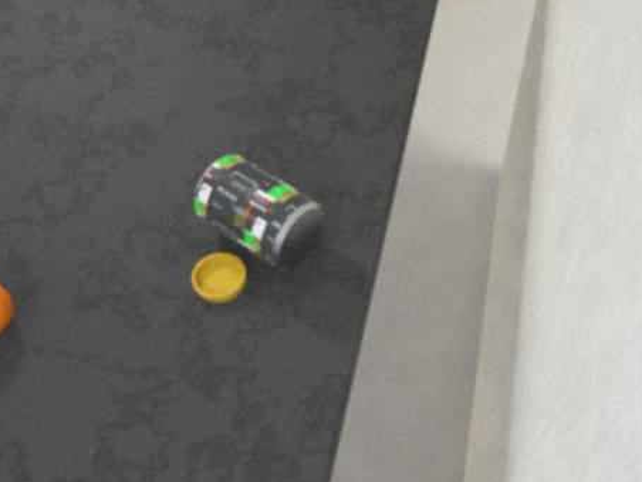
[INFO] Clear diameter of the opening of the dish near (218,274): 4.6 centimetres
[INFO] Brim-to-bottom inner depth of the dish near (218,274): 0.9 centimetres
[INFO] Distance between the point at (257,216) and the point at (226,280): 8.1 centimetres
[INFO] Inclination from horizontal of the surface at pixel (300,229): 90°
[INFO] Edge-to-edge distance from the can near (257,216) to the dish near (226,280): 1.3 centimetres
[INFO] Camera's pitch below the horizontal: 53°
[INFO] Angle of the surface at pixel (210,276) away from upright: 90°
